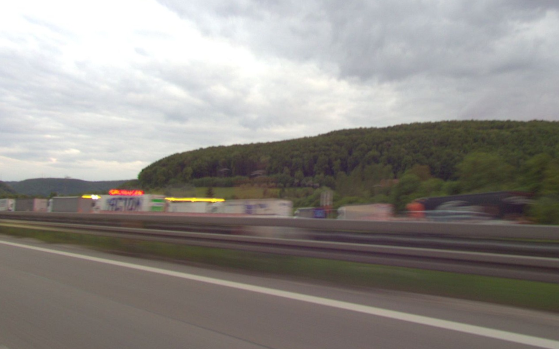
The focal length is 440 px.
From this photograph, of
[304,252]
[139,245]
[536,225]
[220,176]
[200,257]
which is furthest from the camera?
[220,176]

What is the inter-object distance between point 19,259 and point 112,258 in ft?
8.13

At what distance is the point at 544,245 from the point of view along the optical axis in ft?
27.3

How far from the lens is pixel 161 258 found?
12499 mm

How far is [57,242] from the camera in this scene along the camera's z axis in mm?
17229

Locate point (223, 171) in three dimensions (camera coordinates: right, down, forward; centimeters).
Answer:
(-679, -34, 5407)

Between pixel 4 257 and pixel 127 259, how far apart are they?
3774 millimetres

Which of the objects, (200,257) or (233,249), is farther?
(200,257)

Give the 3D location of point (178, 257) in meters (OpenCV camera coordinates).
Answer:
(-2.81, 2.27, 12.36)

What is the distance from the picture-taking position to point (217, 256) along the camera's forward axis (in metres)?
11.4

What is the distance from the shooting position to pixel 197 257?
11.7 m

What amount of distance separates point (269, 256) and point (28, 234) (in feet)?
50.1

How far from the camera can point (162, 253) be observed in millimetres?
13038

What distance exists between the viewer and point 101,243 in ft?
52.5

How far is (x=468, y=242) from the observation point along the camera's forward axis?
9333mm

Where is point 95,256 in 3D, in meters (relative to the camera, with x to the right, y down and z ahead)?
(-5.15, 2.27, 12.59)

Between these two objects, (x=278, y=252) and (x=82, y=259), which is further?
(x=82, y=259)

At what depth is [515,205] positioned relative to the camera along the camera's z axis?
36958 millimetres

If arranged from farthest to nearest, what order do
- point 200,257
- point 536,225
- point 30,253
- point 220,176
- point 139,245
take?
point 220,176
point 139,245
point 30,253
point 200,257
point 536,225

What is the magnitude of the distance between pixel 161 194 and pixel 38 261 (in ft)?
174

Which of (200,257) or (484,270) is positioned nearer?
(484,270)

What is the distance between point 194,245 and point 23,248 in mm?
8473

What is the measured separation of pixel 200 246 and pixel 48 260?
4.38m
